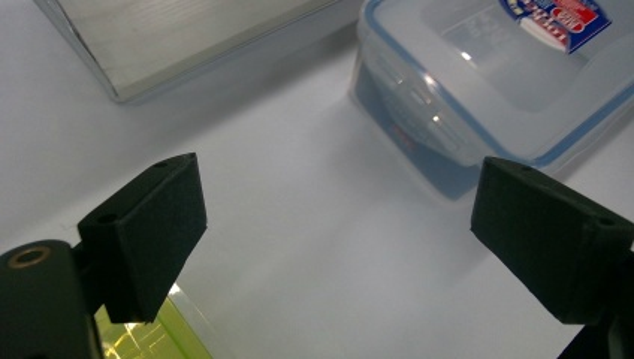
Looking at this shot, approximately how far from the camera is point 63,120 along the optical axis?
0.658ft

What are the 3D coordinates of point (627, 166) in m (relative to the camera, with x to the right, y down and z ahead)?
(0.218, -0.009, 0.227)

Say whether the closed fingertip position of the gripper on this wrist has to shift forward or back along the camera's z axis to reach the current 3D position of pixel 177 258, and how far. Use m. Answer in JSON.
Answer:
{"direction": "back", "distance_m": 0.023}

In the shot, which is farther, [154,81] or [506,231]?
[154,81]

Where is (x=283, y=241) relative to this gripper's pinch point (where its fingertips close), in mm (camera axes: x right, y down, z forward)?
(-24, 40, 76)

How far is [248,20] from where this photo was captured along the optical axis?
22.9cm

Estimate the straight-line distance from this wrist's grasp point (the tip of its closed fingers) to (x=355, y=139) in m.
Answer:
0.112

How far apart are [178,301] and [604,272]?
17.0cm

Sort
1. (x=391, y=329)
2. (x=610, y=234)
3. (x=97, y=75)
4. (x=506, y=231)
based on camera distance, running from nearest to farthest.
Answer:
(x=610, y=234), (x=506, y=231), (x=391, y=329), (x=97, y=75)

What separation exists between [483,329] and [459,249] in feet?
0.144

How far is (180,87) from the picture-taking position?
21.8 centimetres

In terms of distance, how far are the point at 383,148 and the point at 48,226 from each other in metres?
0.200

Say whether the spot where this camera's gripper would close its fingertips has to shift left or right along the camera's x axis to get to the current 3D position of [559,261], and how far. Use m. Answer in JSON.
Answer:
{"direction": "right", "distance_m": 0.050}

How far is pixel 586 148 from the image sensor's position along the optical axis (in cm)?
23.0

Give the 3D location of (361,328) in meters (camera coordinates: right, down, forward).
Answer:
(0.023, 0.078, 0.169)

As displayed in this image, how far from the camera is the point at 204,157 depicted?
20.0cm

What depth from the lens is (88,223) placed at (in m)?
0.065

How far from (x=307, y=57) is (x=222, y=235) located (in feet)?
0.466

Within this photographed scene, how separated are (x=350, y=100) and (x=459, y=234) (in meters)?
0.113

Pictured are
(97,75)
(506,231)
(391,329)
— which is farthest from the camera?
(97,75)

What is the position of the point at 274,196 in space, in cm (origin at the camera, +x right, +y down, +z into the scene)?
(-2.6, 1.0, 19.4)

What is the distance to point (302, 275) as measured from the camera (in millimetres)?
177

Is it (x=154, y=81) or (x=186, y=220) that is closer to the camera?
(x=186, y=220)

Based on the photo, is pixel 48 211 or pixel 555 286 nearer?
pixel 555 286

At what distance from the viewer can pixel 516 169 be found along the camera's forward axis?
8.7 centimetres

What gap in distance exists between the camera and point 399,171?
0.686 feet

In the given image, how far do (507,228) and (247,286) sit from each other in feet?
0.427
